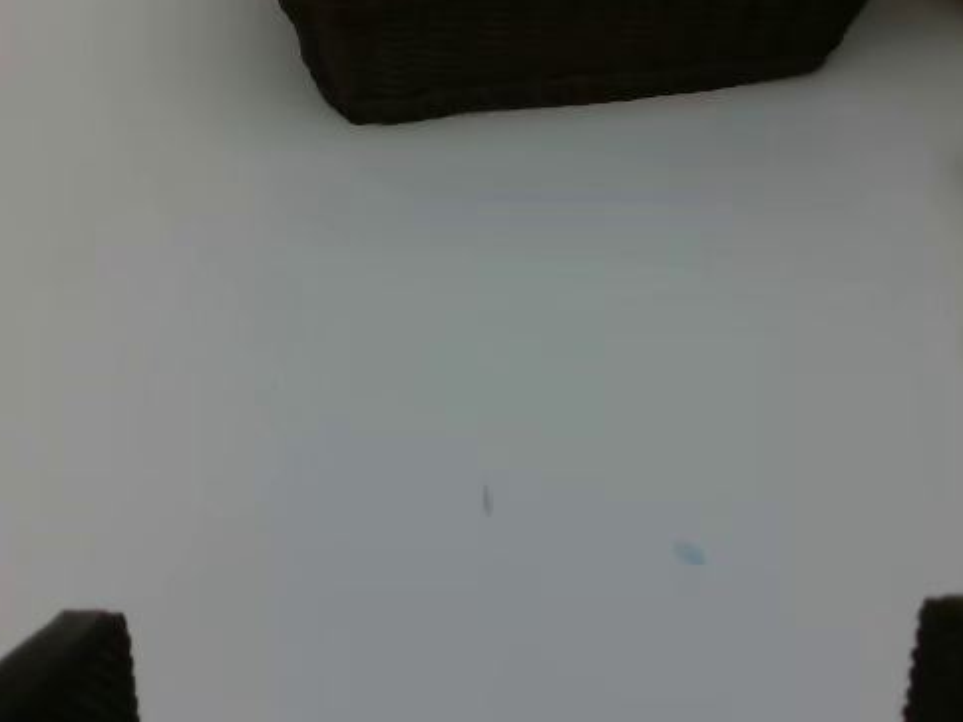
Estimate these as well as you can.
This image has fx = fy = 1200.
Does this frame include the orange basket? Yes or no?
no

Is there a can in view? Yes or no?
no

